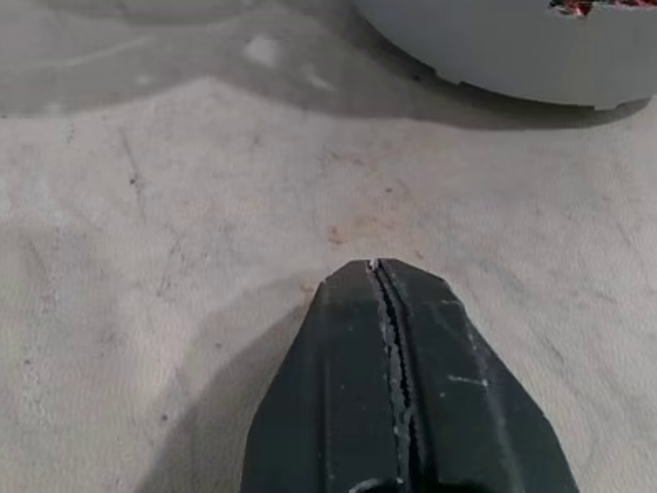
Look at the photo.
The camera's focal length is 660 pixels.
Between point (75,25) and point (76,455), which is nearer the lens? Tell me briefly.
Point (76,455) is in front.
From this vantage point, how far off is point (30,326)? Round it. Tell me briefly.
Maybe 10 cm.
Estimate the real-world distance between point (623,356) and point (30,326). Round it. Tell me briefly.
About 9 cm, straight-line.
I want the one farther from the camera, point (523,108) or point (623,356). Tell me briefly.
Point (523,108), I'd say.
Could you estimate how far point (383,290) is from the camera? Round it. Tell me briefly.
About 8 cm from the camera.
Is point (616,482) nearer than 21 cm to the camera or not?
yes
